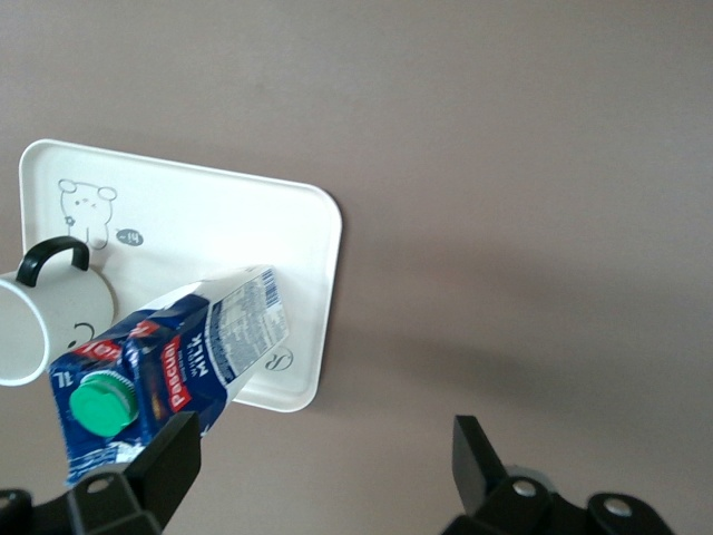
<question>Judging by depth only, is point (179,305) nearer to the viewer than point (563,122)? Answer yes or no.</question>
<answer>yes</answer>
<question>What is the depth value of point (627,258) in mm? Roughly is fine. Leave out the unit.</question>
<answer>350</answer>
<question>What distance is there between point (480,67) and point (563,122) in mm? Roughly is fine. Leave out the unit.</question>
<answer>77</answer>
<question>Range to point (480,67) in mm? Roughly is fine. Leave out the unit.</question>
<answer>332</answer>
<question>How far back from the lens is point (554,186) in mm? Roughly is fine. Leave out the unit.</question>
<answer>345</answer>
<question>How far is point (108,318) from me, looking through this camera in mm? Roughly is fine. Leave out the unit.</question>
<answer>419</answer>
<question>I want to know how far point (627,258) is from point (341,200). Give it in mm. Roughly is fine. Leave out the unit.</question>
<answer>241</answer>
